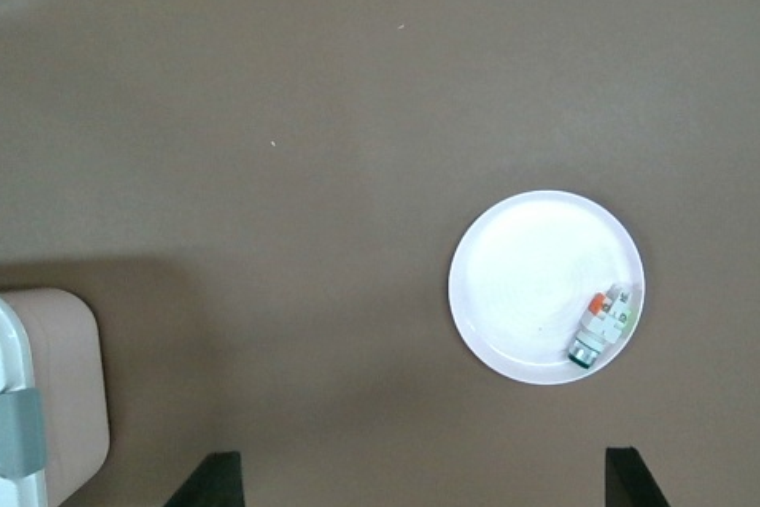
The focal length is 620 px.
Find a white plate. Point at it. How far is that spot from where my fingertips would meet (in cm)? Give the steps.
Where the fingertips would meet: pixel (424, 461), depth ≈ 16.4 cm
White plate: pixel (533, 259), depth ≈ 59.5 cm
Ahead = object depth - fingertip depth = 59.5 - 16.4 = 43.1 cm
Right of the fingertips ≈ 7.7 cm
Down from the fingertips ≈ -3.8 cm
Total distance = √(ahead² + right² + down²) = √(43.1² + 7.7² + (-3.8)²) = 43.9 cm
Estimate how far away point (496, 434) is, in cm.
60.6
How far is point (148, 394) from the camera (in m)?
0.615
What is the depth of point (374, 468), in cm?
61.2
